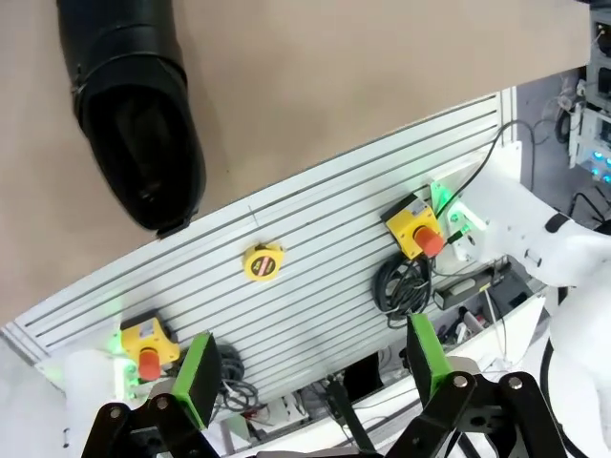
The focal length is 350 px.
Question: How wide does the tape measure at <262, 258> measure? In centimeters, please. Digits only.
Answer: 5.8

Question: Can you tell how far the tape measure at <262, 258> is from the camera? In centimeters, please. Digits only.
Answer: 52.9

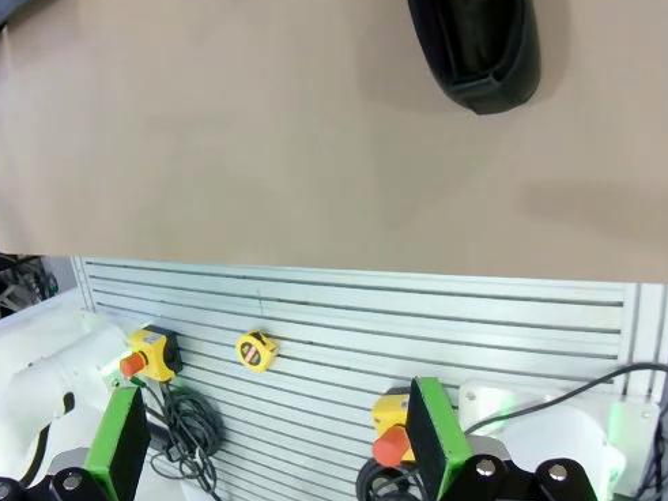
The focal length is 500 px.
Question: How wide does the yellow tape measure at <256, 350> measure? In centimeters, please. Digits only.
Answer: 5.5

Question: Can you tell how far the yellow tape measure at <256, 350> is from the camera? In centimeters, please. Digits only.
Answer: 72.1

